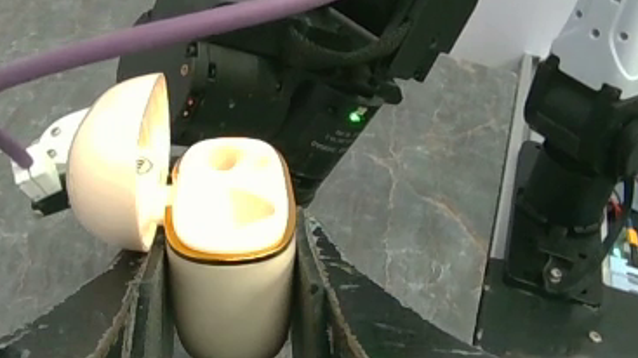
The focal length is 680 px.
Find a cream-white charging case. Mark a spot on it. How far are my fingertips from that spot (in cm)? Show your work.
Where the fingertips would meet: at (235, 227), depth ≈ 14.9 cm
Cream-white charging case: at (223, 209), depth ≈ 12.1 cm
Ahead = object depth − fingertip depth = 12.1 − 14.9 = -2.8 cm
Right of the fingertips ≈ -0.2 cm
Down from the fingertips ≈ -0.7 cm
Distance = √(ahead² + right² + down²) = √((-2.8)² + (-0.2)² + (-0.7)²) = 2.9 cm
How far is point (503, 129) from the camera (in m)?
0.684
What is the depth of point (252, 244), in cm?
11.3
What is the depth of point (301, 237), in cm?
12.8
